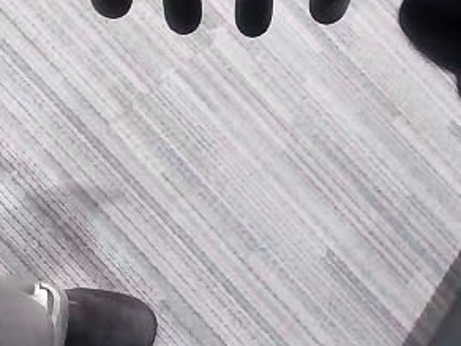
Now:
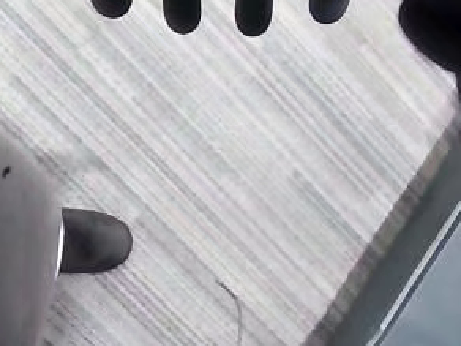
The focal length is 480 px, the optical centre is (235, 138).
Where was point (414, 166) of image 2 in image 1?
[456, 246]
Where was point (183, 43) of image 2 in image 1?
[213, 116]
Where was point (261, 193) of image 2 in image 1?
[293, 274]
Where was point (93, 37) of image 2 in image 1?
[126, 112]
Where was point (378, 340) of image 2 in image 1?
out of view
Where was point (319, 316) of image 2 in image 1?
out of view
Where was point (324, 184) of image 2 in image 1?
[359, 264]
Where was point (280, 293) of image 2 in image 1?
out of view
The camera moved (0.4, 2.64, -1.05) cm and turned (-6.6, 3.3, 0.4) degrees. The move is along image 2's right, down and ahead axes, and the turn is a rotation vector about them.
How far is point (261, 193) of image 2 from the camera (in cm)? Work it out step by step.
Same point in image 1: (293, 274)
Lens distortion: small
With the camera's turn undone = (293, 274) rotated by (6.6, -3.3, -0.4) degrees = (265, 215)
Parallax in y = 215 - 193 = 22 px
Pixels from centre = 215 - 138 = 77 px
Depth = (focal length * move down - pixels from centre * move ahead) / parallax = (480 * 2.64 - 77 * (-1.05)) / 22 = (1267.2 - (-80.85)) / 22 = 1348.05 / 22 = 61.3 cm
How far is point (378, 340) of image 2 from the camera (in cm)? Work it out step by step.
Same point in image 1: out of view, so can't triangulate
Estimated depth: about 48.8 cm
